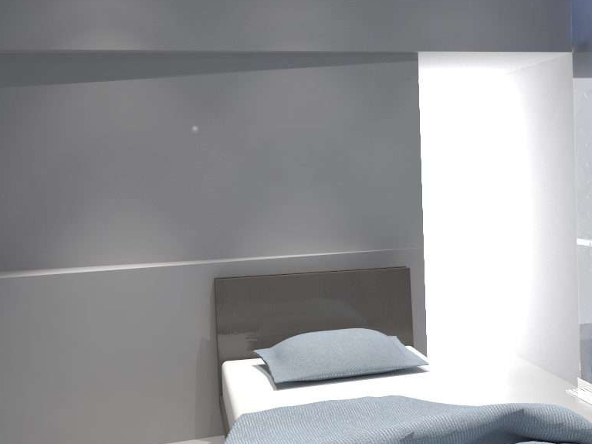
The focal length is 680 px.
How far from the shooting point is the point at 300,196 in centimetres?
374

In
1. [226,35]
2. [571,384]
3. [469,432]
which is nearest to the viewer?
[469,432]

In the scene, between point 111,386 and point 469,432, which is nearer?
point 469,432

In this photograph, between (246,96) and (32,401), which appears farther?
(246,96)

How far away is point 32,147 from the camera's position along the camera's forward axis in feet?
11.4

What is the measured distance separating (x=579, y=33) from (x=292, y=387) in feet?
8.46

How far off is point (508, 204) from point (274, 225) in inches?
78.9

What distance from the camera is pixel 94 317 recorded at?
339 centimetres

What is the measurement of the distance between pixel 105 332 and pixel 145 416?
0.48 metres

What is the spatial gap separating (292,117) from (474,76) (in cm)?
180

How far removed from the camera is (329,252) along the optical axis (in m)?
3.78

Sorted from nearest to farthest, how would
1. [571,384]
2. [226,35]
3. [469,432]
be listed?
1. [469,432]
2. [226,35]
3. [571,384]

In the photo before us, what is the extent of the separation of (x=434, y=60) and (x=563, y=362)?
80.1 inches

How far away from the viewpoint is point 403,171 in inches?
151

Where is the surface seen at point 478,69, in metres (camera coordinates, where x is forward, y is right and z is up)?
(4.55, 1.23, 1.02)

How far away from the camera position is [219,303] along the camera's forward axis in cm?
347

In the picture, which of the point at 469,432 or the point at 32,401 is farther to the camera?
the point at 32,401

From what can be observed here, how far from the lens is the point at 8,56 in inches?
135

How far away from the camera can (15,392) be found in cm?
331

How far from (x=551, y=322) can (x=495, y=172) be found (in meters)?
1.20

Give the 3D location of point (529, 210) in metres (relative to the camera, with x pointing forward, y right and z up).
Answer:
(4.59, 1.57, 0.08)

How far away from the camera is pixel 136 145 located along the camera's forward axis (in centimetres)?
357

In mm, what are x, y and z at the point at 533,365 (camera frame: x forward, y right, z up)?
(4625, 1600, -964)
